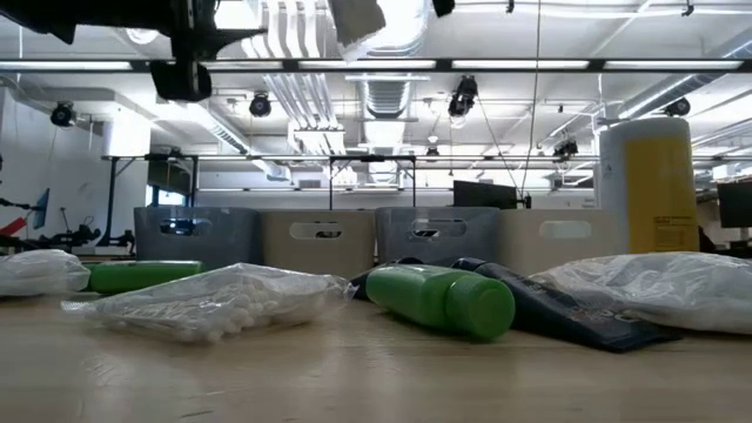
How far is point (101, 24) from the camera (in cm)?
38.9
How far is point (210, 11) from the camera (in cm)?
45.5
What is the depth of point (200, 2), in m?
0.439
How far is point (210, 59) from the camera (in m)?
0.415
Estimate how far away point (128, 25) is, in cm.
38.7
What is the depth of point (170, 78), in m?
0.379
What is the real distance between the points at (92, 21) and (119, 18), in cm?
3.9
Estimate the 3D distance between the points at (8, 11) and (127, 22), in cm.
11.6
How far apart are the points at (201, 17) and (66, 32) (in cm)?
13.2
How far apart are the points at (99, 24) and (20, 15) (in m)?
0.079
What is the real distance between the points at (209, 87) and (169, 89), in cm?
6.0
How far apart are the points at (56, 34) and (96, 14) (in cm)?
4.8
